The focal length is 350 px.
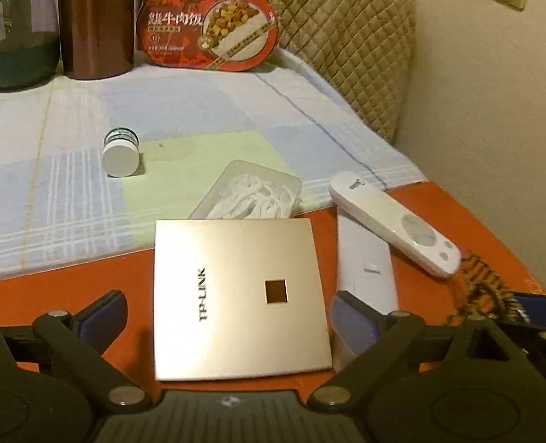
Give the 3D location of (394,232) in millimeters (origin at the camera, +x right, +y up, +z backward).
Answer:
(86, -8, -239)

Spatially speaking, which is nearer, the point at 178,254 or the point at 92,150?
the point at 178,254

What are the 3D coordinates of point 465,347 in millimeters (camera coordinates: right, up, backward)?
(49, -31, -74)

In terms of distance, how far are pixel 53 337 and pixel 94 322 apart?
2.8cm

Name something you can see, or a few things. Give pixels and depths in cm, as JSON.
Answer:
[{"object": "longer white bar", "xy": [369, 268], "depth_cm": 21.7}, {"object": "plaid bedsheet", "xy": [51, 155], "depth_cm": 27.4}]

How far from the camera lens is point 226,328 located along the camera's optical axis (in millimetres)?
143

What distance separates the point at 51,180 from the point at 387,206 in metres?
0.271

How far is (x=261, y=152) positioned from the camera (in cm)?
32.9

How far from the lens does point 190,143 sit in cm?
32.2

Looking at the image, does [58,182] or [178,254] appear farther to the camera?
[58,182]

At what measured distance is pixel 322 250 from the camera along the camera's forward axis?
0.800 ft

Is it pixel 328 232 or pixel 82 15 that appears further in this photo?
pixel 82 15

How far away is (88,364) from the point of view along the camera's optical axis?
0.216ft

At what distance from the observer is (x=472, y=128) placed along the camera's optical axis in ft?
2.395

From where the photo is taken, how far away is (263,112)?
1.302 ft

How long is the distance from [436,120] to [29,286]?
35.62 inches

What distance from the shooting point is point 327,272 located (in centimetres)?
22.9

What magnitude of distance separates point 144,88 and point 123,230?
0.859ft
